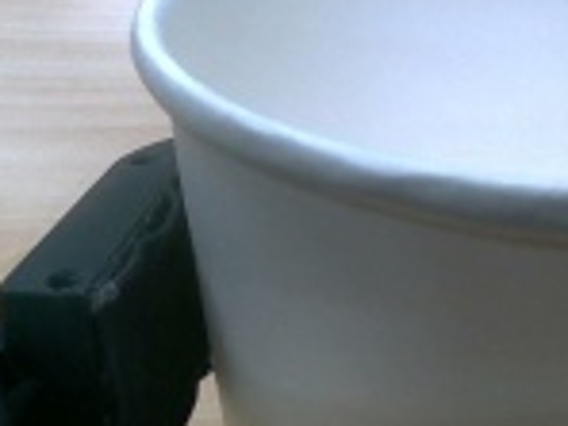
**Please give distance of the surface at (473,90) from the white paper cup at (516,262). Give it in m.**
0.052 m

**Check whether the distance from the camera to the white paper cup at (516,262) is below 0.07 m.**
Yes

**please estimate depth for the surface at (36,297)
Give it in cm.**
6.9 cm

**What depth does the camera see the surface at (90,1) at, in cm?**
30.8 cm

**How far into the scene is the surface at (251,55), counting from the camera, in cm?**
8.9 cm

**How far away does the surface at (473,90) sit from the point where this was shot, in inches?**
3.9 in

